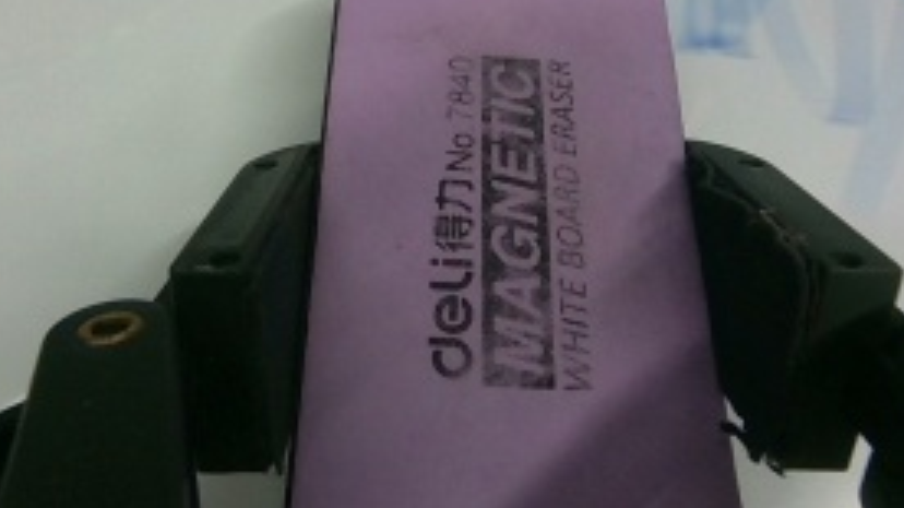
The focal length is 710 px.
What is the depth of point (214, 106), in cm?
13.4
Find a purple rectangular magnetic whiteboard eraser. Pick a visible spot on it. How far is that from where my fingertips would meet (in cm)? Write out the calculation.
Where the fingertips would meet: at (493, 221), depth ≈ 11.4 cm
Purple rectangular magnetic whiteboard eraser: at (512, 444), depth ≈ 7.4 cm
Ahead = object depth − fingertip depth = 7.4 − 11.4 = -4.0 cm
Right of the fingertips ≈ -0.1 cm
Down from the fingertips ≈ 2.1 cm
Distance = √(ahead² + right² + down²) = √((-4.0)² + (-0.1)² + 2.1²) = 4.5 cm
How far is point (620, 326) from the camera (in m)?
0.080
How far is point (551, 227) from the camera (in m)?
0.084
